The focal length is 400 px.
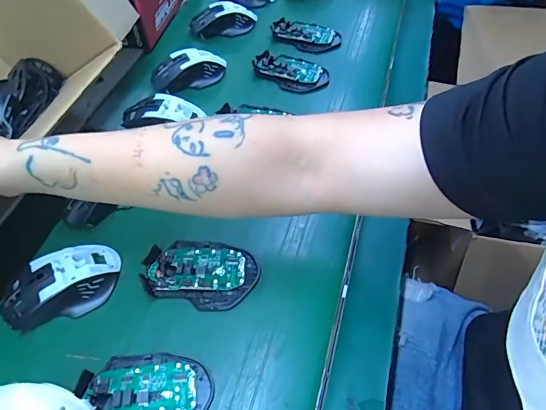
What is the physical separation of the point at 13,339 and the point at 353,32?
25.40 inches

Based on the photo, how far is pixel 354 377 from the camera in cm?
36.0

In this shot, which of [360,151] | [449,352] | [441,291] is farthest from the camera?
[441,291]

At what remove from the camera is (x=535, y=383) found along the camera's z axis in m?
0.287

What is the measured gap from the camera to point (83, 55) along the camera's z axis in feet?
1.669

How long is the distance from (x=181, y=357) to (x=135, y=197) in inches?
6.06

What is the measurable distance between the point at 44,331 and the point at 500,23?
0.915 meters

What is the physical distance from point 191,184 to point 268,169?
0.061 meters

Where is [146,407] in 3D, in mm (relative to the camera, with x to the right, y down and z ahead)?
(-107, 170, 335)

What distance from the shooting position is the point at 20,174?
301 millimetres

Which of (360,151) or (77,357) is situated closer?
(360,151)

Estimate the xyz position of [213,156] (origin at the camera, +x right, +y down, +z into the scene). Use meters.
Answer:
(-0.046, -0.037, 0.308)

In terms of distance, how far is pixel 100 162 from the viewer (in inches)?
12.15

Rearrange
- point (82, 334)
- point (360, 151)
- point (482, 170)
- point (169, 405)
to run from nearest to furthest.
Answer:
point (482, 170) → point (360, 151) → point (169, 405) → point (82, 334)

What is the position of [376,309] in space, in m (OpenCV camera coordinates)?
(0.102, 0.103, 0.407)

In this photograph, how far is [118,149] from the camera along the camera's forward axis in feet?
1.022

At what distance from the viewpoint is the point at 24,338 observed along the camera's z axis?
0.375 metres

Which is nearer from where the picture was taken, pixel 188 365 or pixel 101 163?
pixel 101 163

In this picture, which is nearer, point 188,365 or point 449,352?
point 188,365

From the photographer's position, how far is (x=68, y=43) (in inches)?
19.87

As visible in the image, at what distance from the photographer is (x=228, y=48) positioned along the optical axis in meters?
0.669

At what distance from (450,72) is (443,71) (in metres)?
0.015

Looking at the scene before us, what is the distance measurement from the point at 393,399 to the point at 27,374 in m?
0.396
